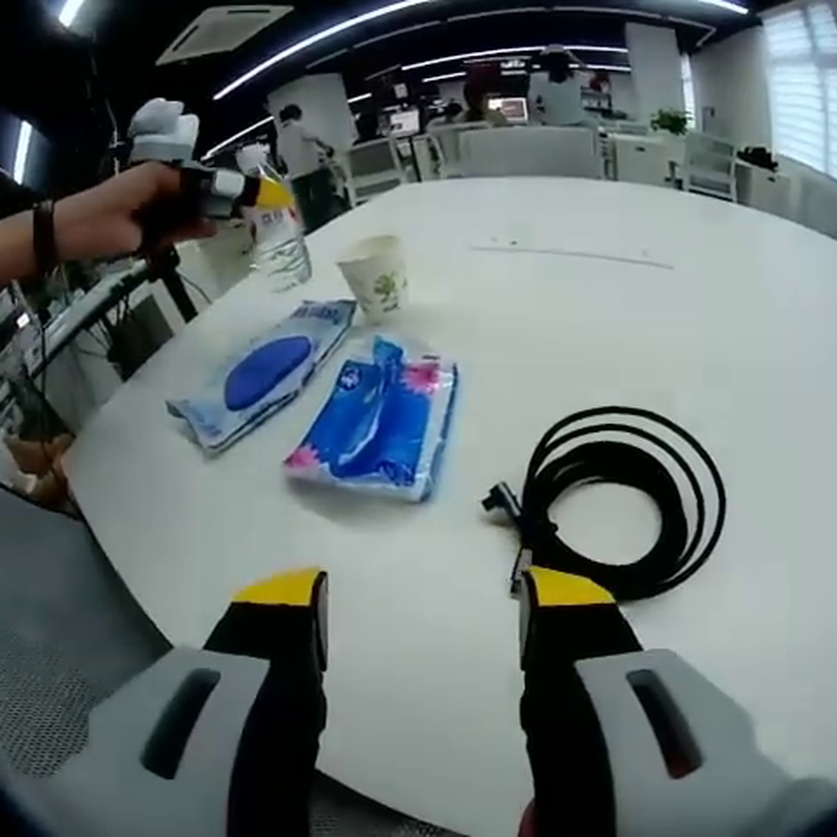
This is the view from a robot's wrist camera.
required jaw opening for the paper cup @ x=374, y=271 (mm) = 58
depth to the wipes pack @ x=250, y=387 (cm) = 34.1
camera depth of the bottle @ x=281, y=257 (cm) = 36.0
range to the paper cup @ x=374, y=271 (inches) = 13.4
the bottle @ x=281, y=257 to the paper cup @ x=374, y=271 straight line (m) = 0.112
